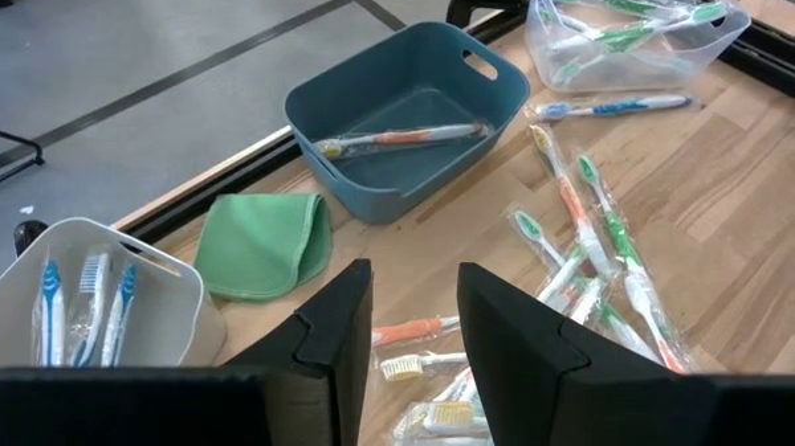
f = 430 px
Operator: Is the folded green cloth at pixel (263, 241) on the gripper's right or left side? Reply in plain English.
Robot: The lateral correction needed for the folded green cloth at pixel (263, 241) is to the left.
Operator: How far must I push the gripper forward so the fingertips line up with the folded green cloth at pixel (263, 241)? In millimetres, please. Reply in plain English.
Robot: In the pointing direction, the distance still to close between the jaws and the folded green cloth at pixel (263, 241) is 243 millimetres.
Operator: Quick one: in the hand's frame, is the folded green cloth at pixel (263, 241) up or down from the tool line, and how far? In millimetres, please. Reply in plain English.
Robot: The TCP, moving up or down in the gripper frame to center on the folded green cloth at pixel (263, 241), needs to go 96 millimetres down.
